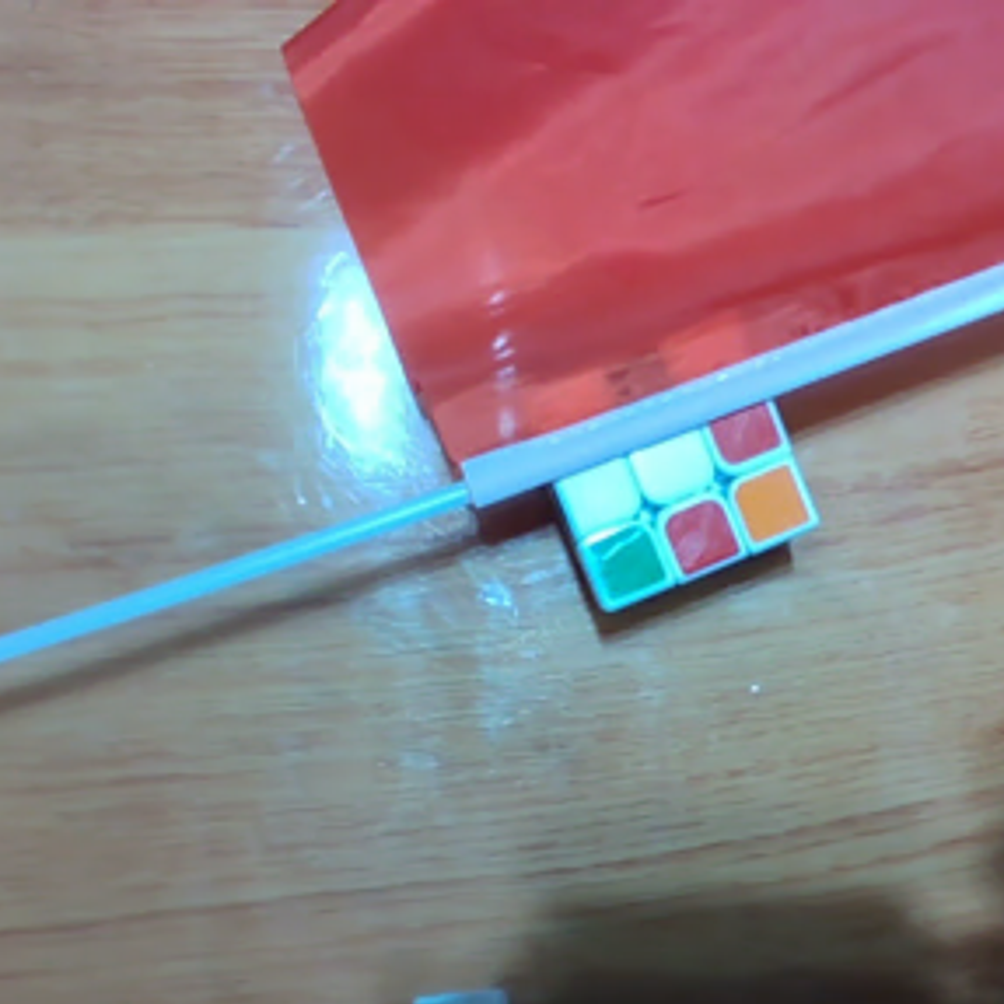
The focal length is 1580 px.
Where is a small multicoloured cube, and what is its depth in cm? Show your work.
Position in the image: (694, 505)
Edges: (575, 552), (796, 463)
Size in pixels = √((796 − 575)² + (552 − 463)²) = 238 px
Physical size ≈ 5.5 cm
Distance = focal length × physical size ÷ size in pixels = 1580 × 5.5 ÷ 238 = 36.5 cm
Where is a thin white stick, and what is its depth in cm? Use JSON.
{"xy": [190, 589], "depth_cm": 36.6}
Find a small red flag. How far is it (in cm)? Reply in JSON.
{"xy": [655, 180], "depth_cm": 41.7}
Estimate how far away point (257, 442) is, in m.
0.42
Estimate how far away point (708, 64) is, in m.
0.41
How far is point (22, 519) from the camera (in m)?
0.42
